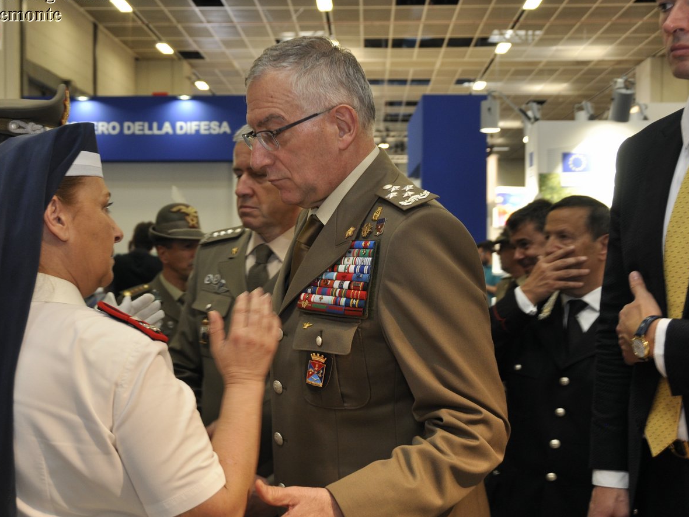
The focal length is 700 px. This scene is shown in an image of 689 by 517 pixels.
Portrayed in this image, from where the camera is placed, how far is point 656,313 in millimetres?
1504

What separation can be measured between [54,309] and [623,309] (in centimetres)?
119

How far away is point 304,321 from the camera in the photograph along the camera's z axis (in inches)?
62.3

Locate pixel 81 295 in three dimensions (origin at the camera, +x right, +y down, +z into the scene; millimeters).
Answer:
(-514, 73, 1359)

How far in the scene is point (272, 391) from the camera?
66.4 inches

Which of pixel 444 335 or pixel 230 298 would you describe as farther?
pixel 230 298

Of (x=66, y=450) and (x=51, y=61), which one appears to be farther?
(x=51, y=61)

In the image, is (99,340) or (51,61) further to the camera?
(51,61)

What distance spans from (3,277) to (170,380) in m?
0.33

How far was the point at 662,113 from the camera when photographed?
864 cm

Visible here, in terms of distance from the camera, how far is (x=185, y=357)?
9.36ft

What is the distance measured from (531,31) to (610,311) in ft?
35.8

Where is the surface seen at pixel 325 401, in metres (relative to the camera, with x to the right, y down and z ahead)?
(-0.04, 0.31, 1.52)

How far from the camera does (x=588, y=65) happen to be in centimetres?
1388

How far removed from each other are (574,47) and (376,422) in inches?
494

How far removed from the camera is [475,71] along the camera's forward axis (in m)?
14.5

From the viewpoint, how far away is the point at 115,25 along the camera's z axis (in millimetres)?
11744

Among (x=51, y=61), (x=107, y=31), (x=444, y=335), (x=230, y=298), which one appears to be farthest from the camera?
(x=107, y=31)

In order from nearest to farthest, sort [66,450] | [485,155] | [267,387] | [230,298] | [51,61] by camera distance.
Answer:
[66,450] → [267,387] → [230,298] → [485,155] → [51,61]

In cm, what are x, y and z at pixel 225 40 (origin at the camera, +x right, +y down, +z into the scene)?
(-205, -374, 1209)

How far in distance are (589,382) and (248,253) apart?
1405 mm

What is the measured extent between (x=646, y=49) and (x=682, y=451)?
42.6 feet

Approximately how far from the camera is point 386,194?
5.15 ft
